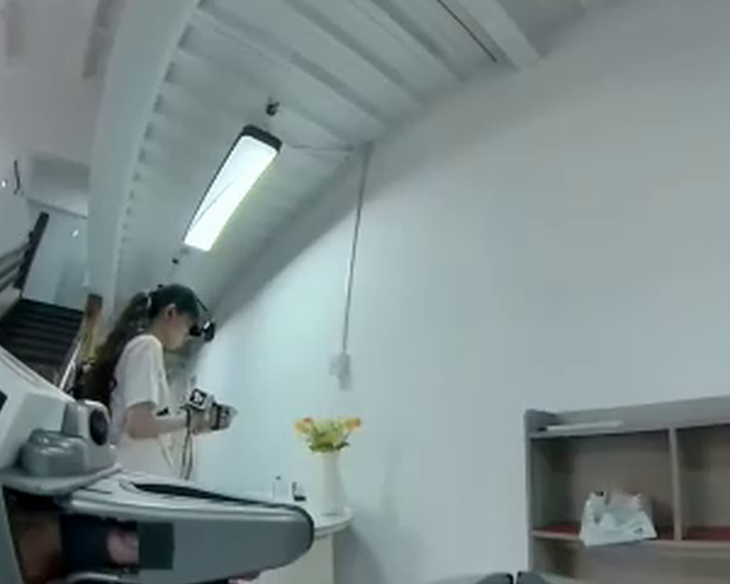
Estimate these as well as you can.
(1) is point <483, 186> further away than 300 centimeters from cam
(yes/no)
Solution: no
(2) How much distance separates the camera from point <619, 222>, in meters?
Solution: 0.778 meters
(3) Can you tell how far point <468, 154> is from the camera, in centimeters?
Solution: 139.4 centimeters
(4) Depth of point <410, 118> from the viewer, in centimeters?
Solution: 192.3 centimeters
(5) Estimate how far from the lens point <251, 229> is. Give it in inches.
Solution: 121.2 inches
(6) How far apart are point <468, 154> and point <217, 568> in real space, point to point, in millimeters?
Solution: 1475 millimeters
